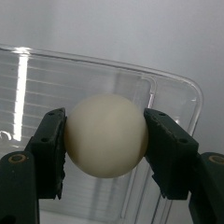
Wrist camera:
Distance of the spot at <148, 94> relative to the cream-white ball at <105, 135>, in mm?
101mm

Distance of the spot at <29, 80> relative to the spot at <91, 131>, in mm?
109mm

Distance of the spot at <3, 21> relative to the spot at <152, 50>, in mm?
121mm

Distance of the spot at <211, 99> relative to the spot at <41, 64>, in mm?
142mm

